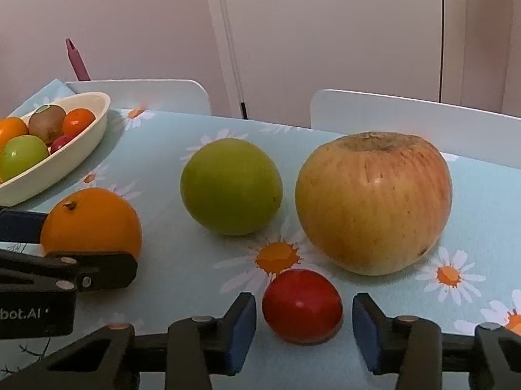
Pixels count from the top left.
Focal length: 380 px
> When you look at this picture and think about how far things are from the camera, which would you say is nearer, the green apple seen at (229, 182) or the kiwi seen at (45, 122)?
The green apple.
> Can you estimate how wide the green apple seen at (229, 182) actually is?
Approximately 55 mm.
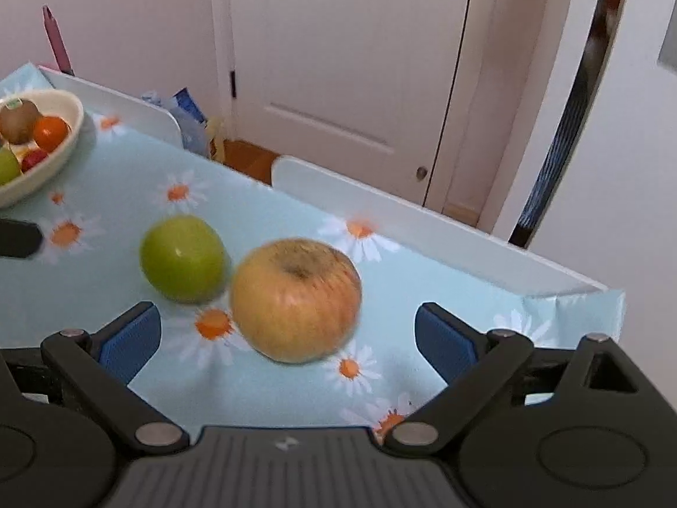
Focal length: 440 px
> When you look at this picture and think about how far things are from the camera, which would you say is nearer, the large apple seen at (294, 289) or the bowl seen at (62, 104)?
The large apple.
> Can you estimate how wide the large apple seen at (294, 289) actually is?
Approximately 71 mm.
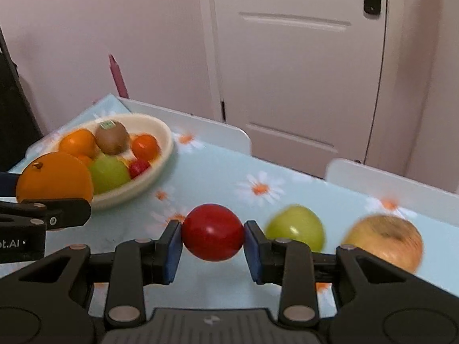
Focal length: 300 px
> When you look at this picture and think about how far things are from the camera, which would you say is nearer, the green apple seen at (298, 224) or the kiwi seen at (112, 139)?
The green apple.
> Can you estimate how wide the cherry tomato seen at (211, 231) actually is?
Approximately 29 mm.
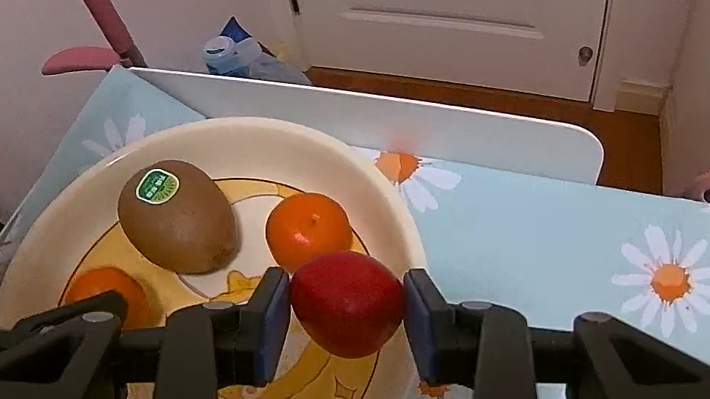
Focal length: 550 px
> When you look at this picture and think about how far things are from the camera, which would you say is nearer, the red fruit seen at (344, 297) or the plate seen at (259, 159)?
The red fruit.
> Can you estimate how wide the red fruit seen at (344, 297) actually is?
Approximately 27 mm.
